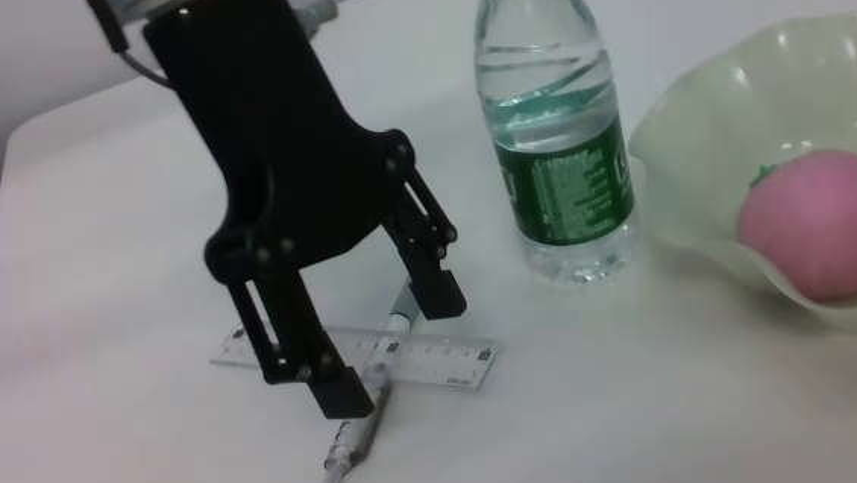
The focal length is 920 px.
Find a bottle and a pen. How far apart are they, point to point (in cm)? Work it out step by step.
Bottle: pixel (555, 126), depth ≈ 39.1 cm
Pen: pixel (358, 433), depth ≈ 39.0 cm
Gap in the image plane ≈ 15.5 cm
Depth gap = 39.1 - 39.0 = 0.1 cm
Total distance = √(gap in the image plane² + depth gap²) = √(15.5² + 0.1²) = 15.5 cm
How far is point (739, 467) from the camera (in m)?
0.346
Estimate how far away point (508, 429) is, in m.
0.385
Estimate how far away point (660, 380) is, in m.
0.387
